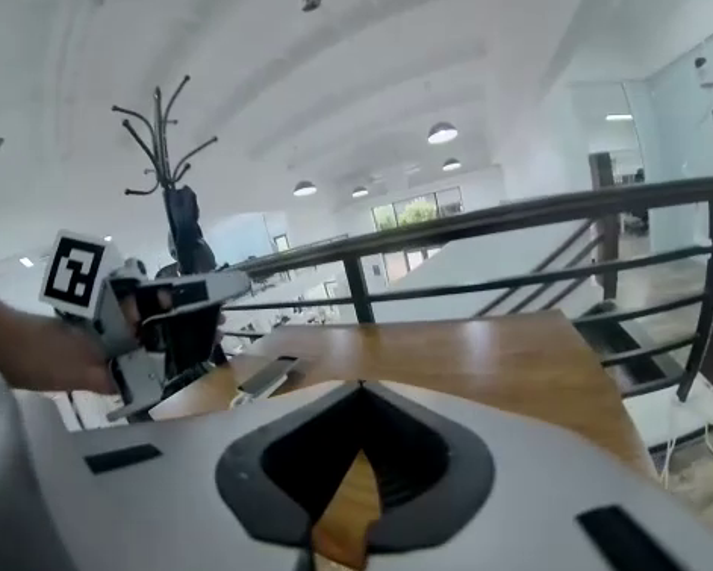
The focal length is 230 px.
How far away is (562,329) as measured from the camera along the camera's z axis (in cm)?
41.2

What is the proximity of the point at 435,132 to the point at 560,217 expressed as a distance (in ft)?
11.471

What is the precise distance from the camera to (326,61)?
95.86 inches

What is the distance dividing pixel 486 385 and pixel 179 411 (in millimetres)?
712

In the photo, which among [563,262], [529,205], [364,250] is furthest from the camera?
[563,262]

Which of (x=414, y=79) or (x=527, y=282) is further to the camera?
(x=414, y=79)

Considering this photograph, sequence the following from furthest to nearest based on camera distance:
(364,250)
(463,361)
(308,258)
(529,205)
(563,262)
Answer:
(563,262) → (308,258) → (364,250) → (529,205) → (463,361)

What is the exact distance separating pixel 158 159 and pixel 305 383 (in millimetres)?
851

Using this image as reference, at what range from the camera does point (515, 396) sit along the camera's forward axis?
30.7cm

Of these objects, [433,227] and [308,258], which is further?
[308,258]

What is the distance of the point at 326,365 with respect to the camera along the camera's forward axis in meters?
0.569

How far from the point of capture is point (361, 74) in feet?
9.237

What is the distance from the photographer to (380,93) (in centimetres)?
330.1

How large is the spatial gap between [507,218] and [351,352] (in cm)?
56.8

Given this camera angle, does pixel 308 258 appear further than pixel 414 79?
No

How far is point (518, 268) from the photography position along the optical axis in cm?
165.4

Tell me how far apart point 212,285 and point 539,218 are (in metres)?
0.741

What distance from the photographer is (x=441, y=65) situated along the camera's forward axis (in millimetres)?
2627

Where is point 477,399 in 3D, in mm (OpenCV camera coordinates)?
(199, 190, 333)

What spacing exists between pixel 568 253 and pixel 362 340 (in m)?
1.877

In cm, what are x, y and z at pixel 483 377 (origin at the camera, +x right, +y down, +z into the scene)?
(23.2, 17.2, 37.4)

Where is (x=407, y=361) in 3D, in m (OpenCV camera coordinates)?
(0.115, 0.171, 0.496)

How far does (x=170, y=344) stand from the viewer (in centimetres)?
17.9
